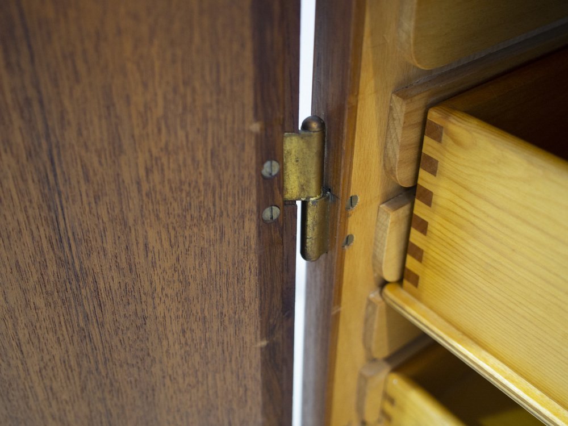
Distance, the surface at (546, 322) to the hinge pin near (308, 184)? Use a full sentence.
From the surface at (546, 322) to the hinge pin near (308, 184) it is 118 millimetres.
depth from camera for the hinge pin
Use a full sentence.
The camera is separated from the hinge pin by 388 millimetres.
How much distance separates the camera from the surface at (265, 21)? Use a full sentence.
The surface at (265, 21) is at a depth of 338 millimetres.
